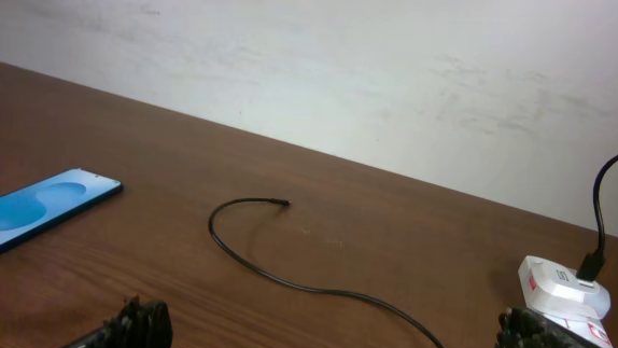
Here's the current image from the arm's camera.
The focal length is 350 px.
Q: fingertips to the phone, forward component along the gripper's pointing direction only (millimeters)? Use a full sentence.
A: The phone lies ahead of the gripper tips, along the gripper axis, by 269 millimeters.
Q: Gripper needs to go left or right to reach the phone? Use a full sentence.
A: In this image, the phone sits on the gripper's left.
